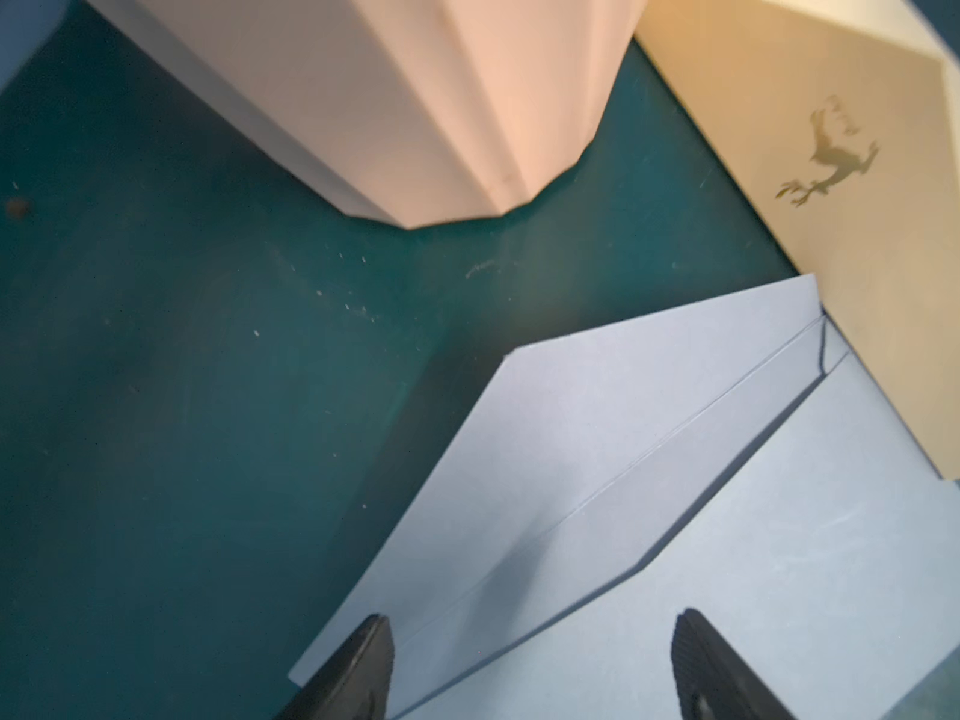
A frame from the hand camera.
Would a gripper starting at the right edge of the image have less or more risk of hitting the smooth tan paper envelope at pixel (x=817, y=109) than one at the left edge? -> more
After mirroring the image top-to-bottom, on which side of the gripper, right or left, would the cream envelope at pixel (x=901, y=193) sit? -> right
